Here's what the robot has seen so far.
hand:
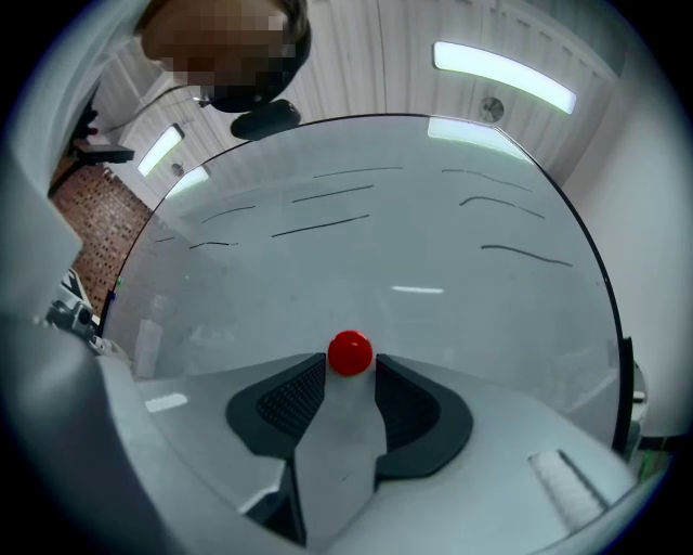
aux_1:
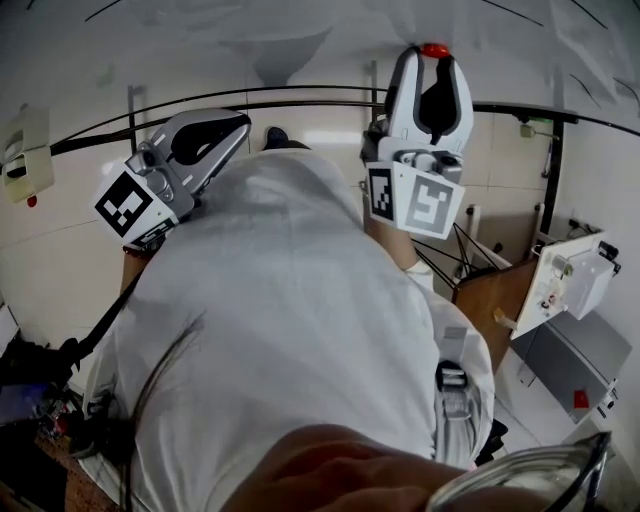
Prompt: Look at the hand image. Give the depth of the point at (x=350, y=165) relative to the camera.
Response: 259 mm

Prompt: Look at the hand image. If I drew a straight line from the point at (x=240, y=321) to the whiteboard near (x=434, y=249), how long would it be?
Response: 226 mm

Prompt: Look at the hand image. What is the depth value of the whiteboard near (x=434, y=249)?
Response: 162 mm

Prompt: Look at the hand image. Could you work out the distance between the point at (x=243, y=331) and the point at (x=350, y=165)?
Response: 300 mm

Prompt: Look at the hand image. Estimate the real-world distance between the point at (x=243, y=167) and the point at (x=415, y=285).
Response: 504 mm

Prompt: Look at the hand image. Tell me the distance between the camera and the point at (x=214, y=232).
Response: 241 mm

